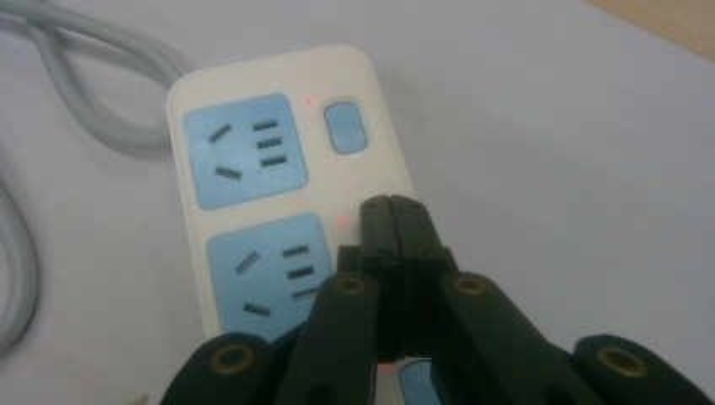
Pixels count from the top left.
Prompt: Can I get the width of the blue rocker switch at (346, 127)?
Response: 1.1cm, roughly.

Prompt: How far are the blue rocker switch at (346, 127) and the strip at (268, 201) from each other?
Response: About 3.5cm, straight-line.

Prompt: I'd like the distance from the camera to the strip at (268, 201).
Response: Its depth is about 11.2cm.

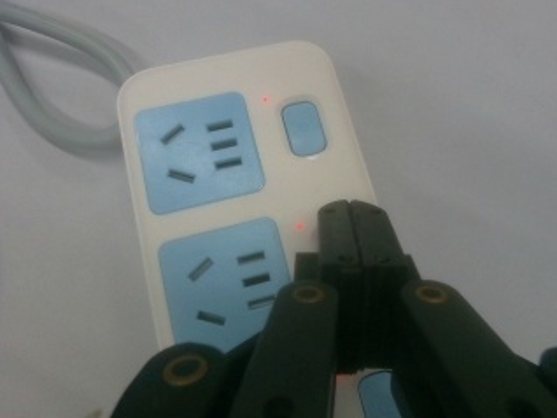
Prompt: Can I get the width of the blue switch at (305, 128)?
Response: 1.2cm, roughly.

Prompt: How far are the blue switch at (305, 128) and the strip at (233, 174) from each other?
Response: About 2.7cm, straight-line.

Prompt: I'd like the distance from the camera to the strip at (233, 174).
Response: Its depth is about 11.4cm.

